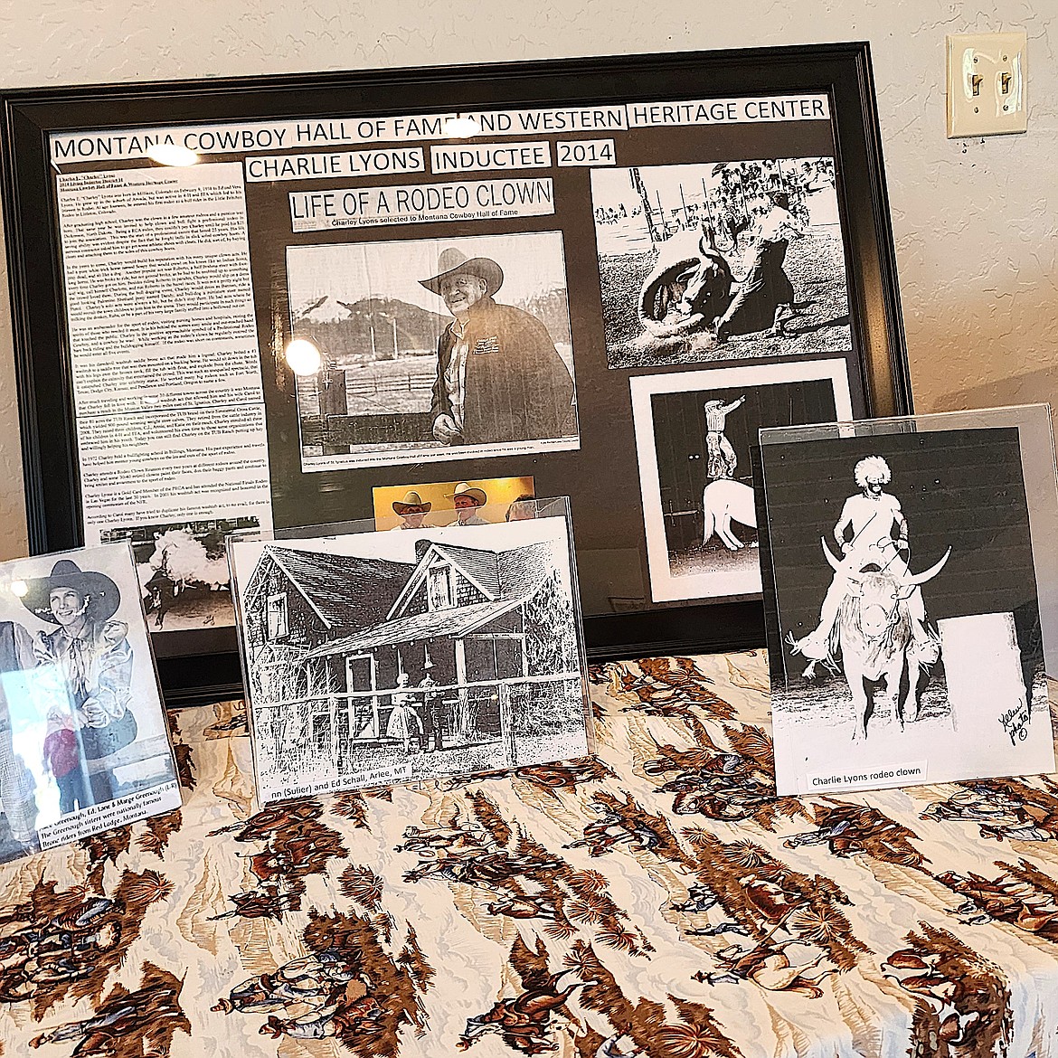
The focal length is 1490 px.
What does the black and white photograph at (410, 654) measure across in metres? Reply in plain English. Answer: 0.3 m, roughly.
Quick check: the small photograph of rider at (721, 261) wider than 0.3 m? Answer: No.
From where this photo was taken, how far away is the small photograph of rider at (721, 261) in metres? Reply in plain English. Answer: Roughly 1.5 m.
